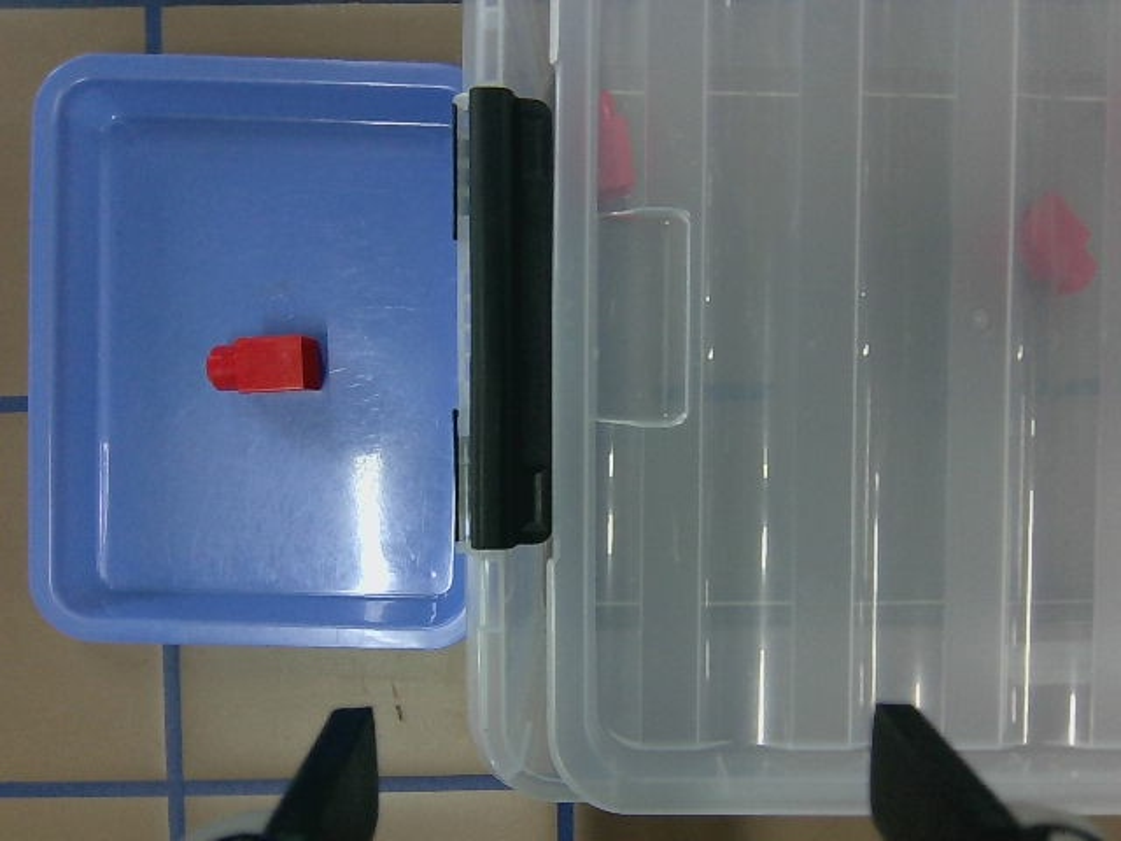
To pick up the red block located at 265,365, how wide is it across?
3.2 centimeters
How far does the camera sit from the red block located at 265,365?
45.8 centimeters
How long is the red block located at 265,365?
6.2 centimeters
